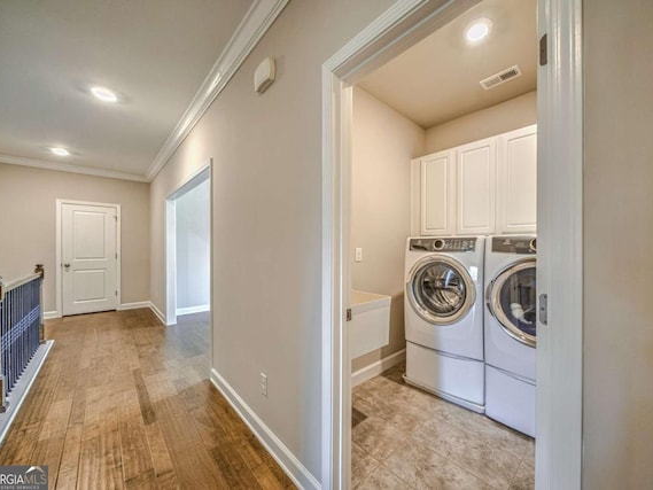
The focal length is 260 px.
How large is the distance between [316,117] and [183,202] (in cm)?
471

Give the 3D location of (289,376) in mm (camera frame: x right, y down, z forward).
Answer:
(-188, 702, 1405)

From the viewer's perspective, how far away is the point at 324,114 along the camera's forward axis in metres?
1.15

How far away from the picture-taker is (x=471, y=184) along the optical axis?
7.47 ft

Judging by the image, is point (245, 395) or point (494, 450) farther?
point (245, 395)

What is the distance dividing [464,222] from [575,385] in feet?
6.67

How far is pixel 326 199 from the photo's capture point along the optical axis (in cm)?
113

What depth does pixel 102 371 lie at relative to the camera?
261 cm

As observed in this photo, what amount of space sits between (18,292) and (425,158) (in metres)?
3.99

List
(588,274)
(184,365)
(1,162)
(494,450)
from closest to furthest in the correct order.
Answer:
(588,274)
(494,450)
(184,365)
(1,162)

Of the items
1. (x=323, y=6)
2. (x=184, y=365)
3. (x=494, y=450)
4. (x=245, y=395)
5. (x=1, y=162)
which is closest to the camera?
(x=323, y=6)

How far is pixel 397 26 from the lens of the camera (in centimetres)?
88

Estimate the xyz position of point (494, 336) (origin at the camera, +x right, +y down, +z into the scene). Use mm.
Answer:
(1167, 635, 1738)

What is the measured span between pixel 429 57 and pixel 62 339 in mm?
5152

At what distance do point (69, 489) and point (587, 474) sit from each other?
2.07m

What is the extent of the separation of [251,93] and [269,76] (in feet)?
1.11

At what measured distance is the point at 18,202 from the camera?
4414mm

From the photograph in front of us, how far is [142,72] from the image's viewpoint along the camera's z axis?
2.24 meters

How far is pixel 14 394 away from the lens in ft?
6.97

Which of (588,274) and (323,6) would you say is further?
(323,6)

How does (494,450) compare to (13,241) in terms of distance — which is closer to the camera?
(494,450)

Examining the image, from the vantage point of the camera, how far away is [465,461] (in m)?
1.41

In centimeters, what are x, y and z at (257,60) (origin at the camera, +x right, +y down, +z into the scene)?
(-43, -119, 171)
